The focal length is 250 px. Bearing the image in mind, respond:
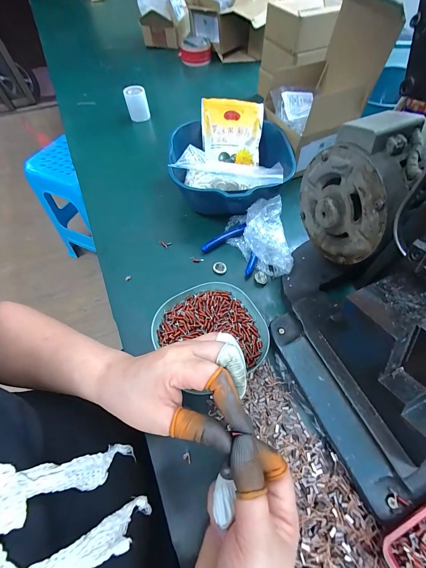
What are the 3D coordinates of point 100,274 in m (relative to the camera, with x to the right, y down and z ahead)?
(-0.588, -0.040, 1.342)

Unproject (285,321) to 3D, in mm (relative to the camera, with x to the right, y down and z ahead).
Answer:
(95, 51, 312)

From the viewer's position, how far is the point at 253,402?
10.90 inches

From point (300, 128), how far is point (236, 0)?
21.78 inches

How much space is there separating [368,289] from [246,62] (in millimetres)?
861

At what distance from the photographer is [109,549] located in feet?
0.57

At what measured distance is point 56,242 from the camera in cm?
145.2

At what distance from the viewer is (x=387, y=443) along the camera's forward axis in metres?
0.22

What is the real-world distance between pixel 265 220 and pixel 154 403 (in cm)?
31.2

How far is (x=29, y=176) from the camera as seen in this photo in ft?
3.34

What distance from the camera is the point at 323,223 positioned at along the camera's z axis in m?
0.29

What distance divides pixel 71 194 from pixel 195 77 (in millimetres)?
601

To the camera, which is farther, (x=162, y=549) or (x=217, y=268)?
(x=217, y=268)

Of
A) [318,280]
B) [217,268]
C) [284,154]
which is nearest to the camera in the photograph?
[318,280]

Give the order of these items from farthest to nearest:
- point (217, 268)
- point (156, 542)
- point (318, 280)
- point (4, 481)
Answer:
1. point (217, 268)
2. point (318, 280)
3. point (156, 542)
4. point (4, 481)

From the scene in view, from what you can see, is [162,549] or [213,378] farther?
[162,549]

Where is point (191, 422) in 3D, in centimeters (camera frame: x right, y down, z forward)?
(-1.6, 10.6, 18.2)

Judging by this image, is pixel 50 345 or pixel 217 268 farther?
pixel 217 268

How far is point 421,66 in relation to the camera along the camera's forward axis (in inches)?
5.81

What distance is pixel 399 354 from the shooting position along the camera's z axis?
0.682 ft

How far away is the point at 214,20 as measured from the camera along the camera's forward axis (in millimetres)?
702

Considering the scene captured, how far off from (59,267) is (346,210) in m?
1.48

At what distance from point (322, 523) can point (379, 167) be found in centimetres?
33.1
